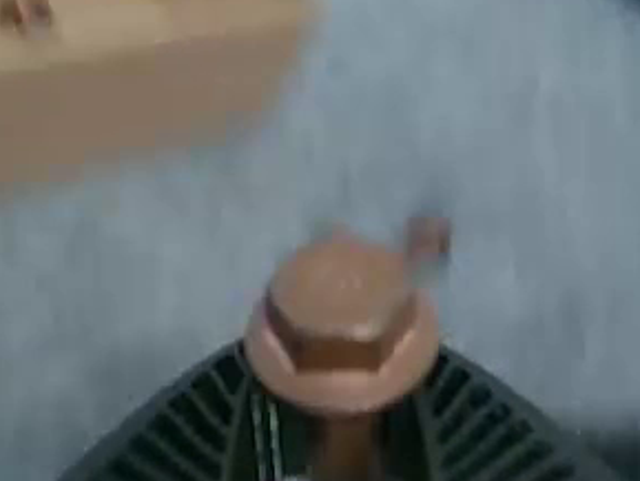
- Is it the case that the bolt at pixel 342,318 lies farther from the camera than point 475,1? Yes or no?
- No
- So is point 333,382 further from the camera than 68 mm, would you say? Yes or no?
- Yes
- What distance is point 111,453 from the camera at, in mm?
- Approximately 106 mm.
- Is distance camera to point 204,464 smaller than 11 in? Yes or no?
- Yes
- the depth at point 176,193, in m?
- 0.376 m or so.
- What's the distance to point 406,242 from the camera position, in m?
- 0.405 m.
